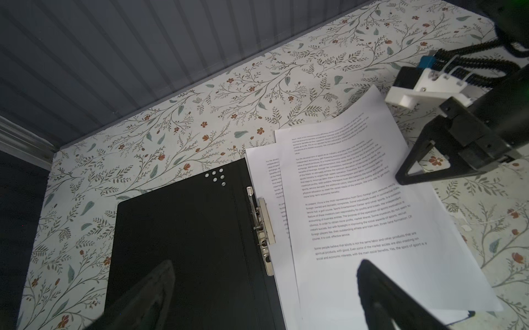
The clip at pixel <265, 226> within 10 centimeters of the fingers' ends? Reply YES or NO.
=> NO
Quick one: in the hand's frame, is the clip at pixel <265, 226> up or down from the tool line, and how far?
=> 12.6 centimeters down
